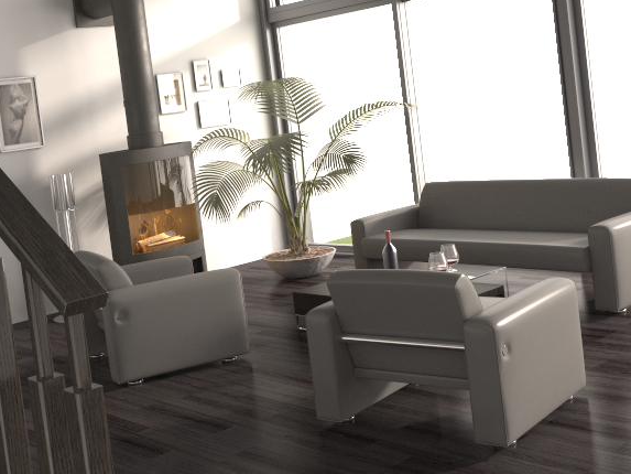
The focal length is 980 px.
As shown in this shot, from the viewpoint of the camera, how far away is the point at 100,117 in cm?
807

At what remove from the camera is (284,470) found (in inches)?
161

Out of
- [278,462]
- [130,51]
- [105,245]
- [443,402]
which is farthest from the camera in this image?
[105,245]

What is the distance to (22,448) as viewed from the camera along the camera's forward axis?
1.63 metres

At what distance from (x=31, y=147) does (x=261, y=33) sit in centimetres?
271

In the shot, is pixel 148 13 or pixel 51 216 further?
pixel 148 13

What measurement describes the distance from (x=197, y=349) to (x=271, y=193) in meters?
3.91

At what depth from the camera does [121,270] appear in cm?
557

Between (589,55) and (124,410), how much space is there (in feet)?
13.5

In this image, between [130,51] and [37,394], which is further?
[130,51]

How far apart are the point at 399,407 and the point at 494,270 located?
4.76ft

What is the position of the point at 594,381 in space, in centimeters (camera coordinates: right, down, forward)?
(130, 67, 480)

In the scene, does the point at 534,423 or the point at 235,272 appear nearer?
the point at 534,423

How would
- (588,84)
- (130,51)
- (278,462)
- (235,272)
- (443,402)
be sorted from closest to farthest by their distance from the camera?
(278,462) < (443,402) < (235,272) < (588,84) < (130,51)

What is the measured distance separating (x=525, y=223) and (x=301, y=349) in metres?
2.00

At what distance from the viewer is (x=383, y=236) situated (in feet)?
23.4

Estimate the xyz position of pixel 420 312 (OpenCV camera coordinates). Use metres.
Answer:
(0.43, 0.31, 4.18)

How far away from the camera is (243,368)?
5.64 metres

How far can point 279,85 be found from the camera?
322 inches

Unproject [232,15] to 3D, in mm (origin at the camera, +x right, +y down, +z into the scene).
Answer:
(-770, -2072, 9014)

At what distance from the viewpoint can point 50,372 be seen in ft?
4.91

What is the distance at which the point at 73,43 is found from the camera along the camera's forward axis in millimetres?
7859

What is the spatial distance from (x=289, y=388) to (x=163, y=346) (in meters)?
0.83
